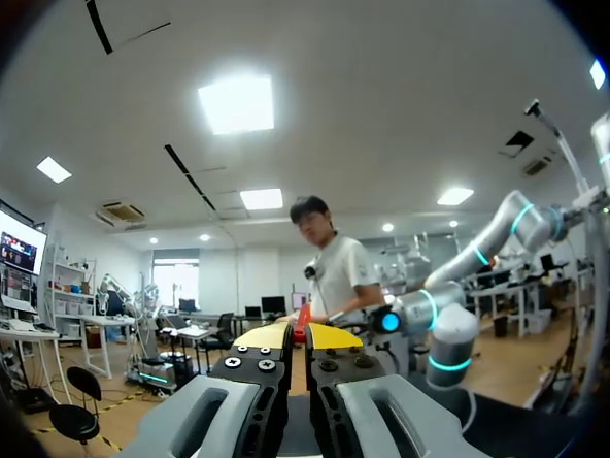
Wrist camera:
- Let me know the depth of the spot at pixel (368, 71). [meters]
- 1.382 m
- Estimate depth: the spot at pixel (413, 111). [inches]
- 70.1 in
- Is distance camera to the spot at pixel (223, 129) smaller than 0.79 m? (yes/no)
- No
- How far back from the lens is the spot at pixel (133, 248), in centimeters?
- 448.4 cm
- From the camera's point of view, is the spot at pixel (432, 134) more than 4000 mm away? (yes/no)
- No
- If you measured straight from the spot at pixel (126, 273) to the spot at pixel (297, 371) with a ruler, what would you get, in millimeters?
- 4655 mm
